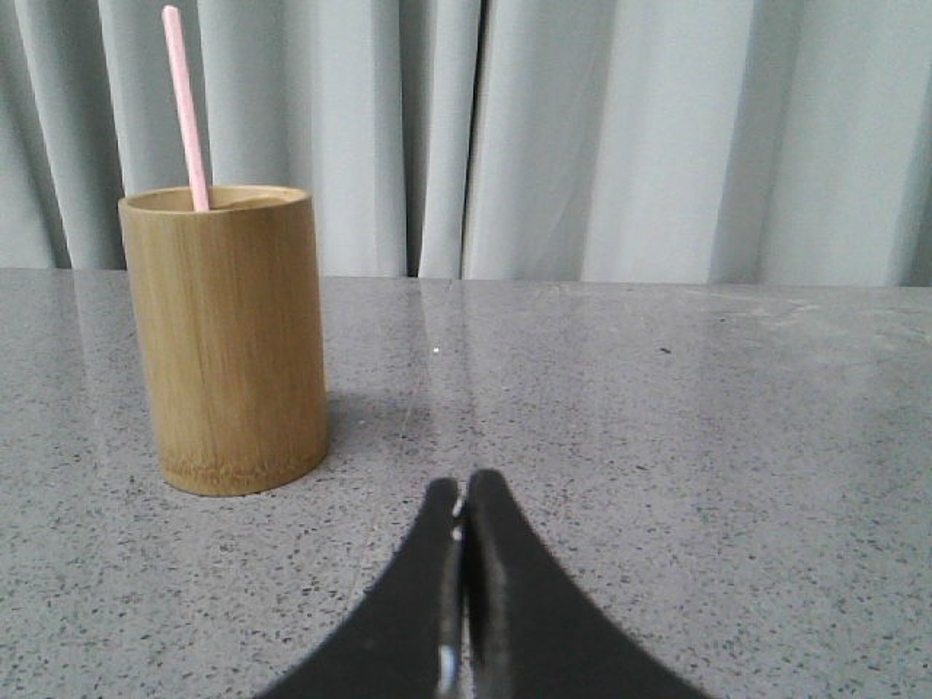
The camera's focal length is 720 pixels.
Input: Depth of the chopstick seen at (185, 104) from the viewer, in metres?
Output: Looks like 0.342 m.
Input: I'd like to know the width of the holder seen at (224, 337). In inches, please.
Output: About 3.0 in.
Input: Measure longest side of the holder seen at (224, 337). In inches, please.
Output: Probably 5.9 in.
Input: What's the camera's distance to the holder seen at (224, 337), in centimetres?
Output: 29.8 cm, roughly.
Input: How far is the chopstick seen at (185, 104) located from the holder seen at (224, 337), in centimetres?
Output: roughly 12.3 cm
